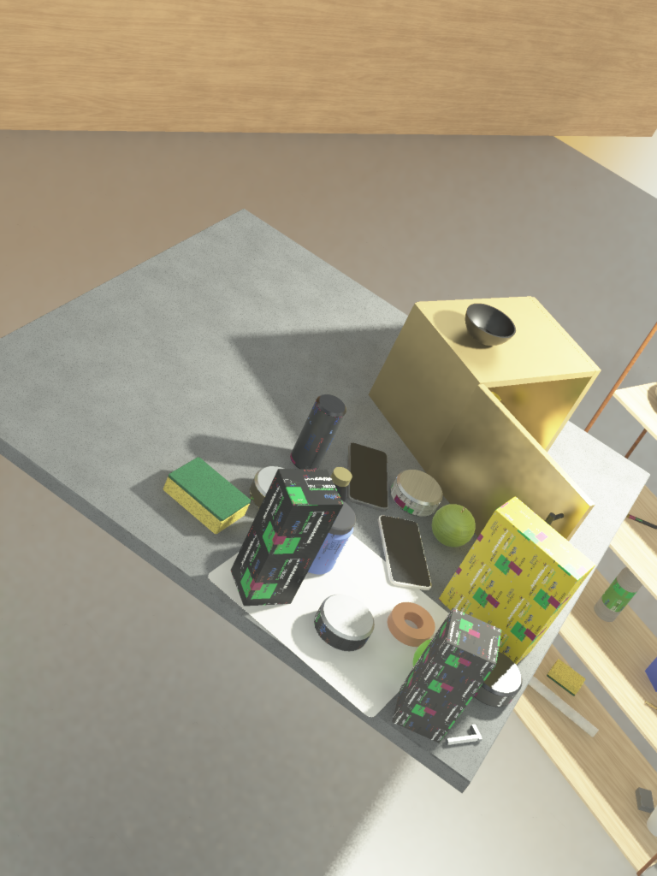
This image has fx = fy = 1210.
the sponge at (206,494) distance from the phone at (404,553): 0.34 m
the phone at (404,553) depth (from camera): 1.95 m
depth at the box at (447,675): 1.62 m
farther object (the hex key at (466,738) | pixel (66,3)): Pixel (66,3)
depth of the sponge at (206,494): 1.84 m
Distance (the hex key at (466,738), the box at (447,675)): 0.15 m
